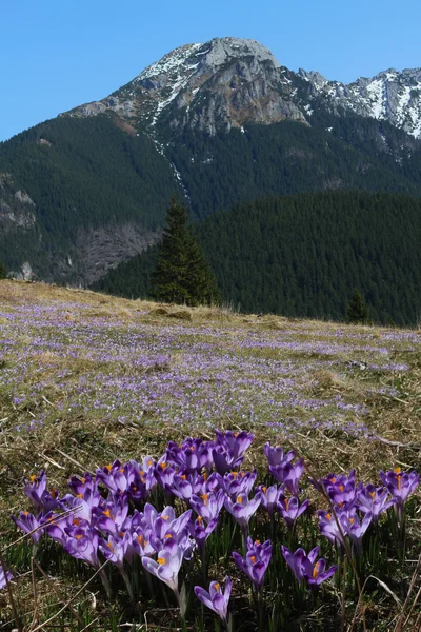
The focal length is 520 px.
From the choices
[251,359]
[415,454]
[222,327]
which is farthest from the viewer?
[222,327]

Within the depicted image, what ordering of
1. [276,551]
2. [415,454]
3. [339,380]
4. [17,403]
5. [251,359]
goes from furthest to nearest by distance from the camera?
[251,359], [339,380], [17,403], [415,454], [276,551]

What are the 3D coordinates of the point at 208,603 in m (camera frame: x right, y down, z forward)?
(-0.01, 1.07, 1.93)

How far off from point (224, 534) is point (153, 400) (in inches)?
131

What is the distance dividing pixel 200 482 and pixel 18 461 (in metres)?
2.39

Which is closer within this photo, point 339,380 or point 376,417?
point 376,417

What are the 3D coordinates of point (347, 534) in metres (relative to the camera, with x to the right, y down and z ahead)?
(0.69, 1.10, 2.61)

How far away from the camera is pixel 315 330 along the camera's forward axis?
49.1ft

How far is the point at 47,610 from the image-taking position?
2270 millimetres

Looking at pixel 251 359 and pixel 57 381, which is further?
pixel 251 359

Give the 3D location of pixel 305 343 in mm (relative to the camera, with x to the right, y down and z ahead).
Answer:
(2122, 621, 11555)

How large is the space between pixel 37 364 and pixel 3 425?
2.06 meters

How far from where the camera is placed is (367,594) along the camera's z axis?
8.32ft

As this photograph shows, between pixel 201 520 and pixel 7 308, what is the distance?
13.1 m

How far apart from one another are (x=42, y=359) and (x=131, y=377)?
146cm

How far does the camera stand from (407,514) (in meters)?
3.46

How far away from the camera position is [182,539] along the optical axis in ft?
7.34

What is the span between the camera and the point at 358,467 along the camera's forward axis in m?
4.47

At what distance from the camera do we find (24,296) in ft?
59.9

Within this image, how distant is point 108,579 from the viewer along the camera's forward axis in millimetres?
2553

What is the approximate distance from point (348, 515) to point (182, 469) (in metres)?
0.99

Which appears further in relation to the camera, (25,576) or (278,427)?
(278,427)

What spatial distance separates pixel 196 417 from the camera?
18.1 ft
